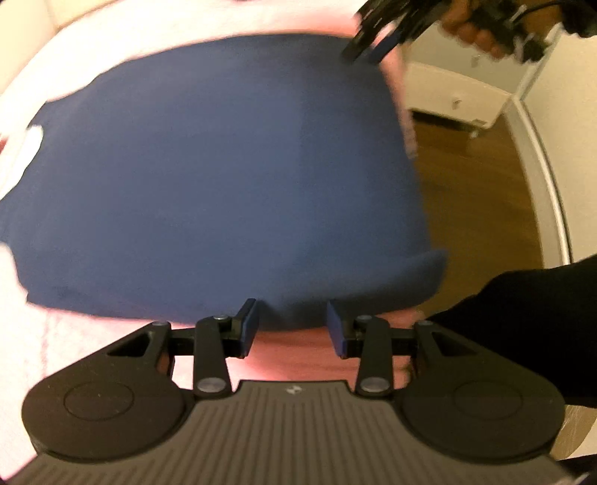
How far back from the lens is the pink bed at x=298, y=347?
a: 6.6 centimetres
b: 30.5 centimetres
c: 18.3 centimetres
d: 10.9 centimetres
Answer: c: 18.3 centimetres
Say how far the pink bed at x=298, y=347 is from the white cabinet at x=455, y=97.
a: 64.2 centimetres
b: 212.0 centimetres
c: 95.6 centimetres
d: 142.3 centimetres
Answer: c: 95.6 centimetres
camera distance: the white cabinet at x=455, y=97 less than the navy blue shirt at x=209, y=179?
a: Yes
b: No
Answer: b: No
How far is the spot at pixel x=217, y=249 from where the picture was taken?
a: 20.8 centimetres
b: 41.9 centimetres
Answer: a: 20.8 centimetres
